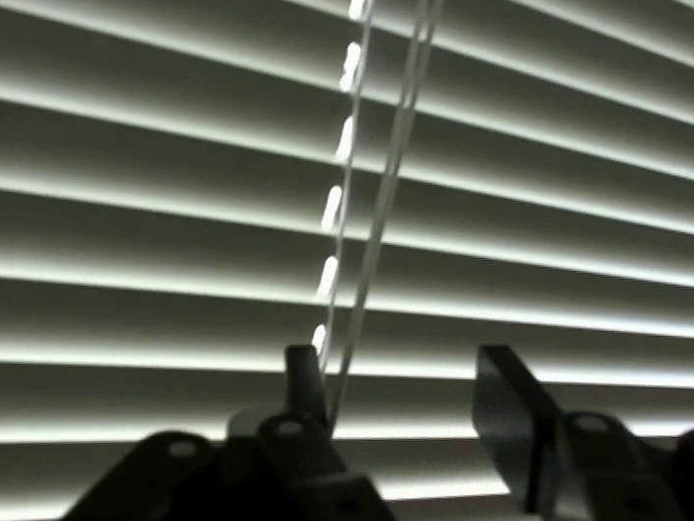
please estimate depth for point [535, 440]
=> 13.6 centimeters.
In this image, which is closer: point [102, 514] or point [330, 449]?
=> Point [102, 514].
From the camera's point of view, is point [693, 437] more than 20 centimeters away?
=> No.
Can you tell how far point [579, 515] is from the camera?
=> 10.5 centimeters.
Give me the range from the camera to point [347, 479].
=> 10.3 centimeters.
